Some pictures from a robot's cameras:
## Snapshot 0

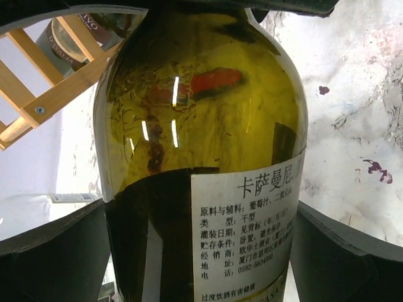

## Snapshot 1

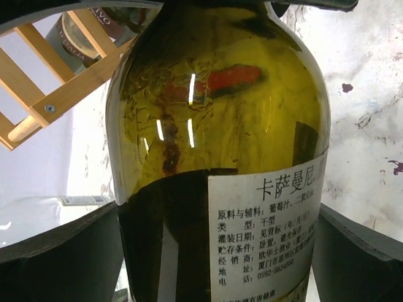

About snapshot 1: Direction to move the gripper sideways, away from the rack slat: right.
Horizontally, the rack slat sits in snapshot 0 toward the left.
